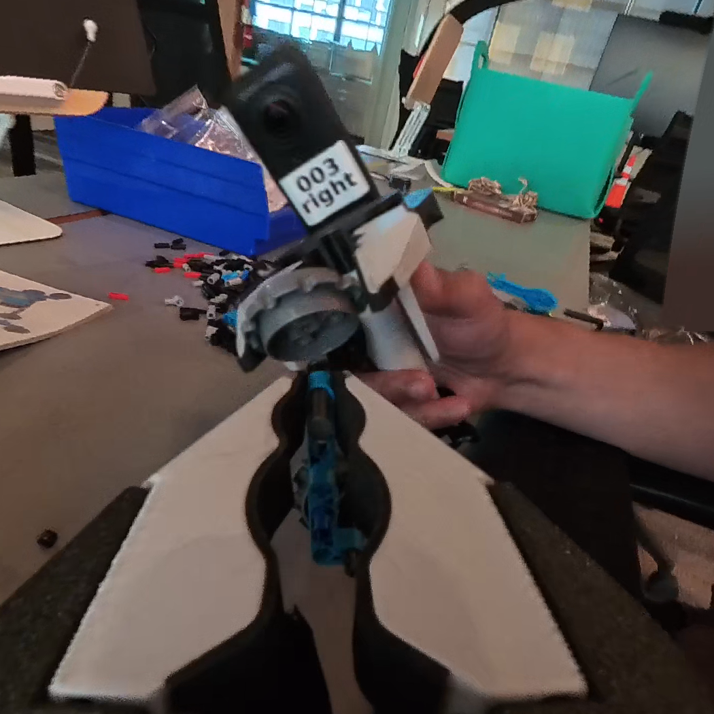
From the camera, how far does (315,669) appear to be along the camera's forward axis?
202mm

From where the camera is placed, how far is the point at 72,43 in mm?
535

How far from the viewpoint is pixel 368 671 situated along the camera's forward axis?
0.238 feet

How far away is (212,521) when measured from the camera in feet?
0.270

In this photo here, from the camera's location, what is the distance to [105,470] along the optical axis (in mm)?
278

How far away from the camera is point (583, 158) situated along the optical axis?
139.9 centimetres

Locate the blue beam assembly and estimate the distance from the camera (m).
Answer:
[321,482], 0.121 m

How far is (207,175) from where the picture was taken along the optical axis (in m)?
0.617

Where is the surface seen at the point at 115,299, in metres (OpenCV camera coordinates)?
(-0.211, -0.045, 0.471)

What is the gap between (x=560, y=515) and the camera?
292 mm
